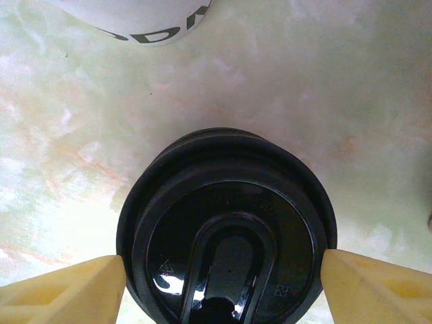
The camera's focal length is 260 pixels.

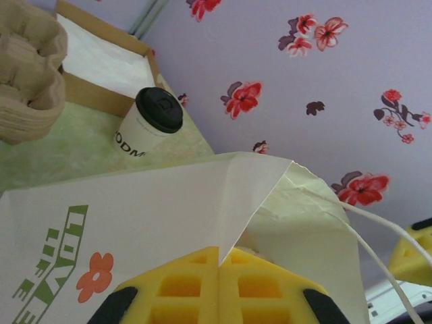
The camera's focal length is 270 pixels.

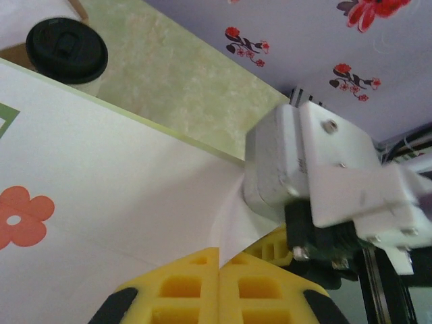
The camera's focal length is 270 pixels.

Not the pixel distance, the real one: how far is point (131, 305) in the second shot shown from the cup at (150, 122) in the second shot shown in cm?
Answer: 37 cm.
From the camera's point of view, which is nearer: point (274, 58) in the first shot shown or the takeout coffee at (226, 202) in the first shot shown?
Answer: The takeout coffee at (226, 202) in the first shot shown.
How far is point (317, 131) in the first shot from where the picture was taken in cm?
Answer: 13 cm.
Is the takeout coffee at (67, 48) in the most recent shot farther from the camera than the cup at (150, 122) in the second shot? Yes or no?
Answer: No.
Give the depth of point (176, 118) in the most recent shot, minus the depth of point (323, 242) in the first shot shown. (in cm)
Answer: 38 cm.
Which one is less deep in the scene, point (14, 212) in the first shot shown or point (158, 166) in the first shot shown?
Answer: Point (158, 166) in the first shot shown.
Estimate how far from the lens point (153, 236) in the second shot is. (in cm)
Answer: 14 cm.
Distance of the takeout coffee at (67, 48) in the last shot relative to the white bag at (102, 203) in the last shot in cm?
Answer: 27 cm.
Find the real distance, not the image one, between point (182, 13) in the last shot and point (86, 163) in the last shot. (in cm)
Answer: 56 cm.
